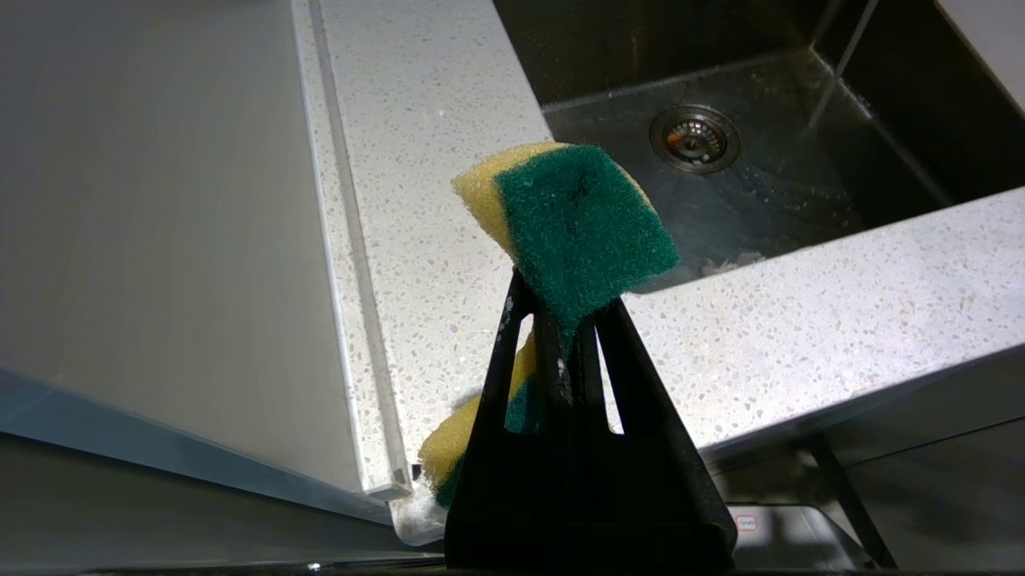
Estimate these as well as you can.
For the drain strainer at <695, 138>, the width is 11.5 cm.
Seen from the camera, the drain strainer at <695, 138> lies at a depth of 66.9 cm.
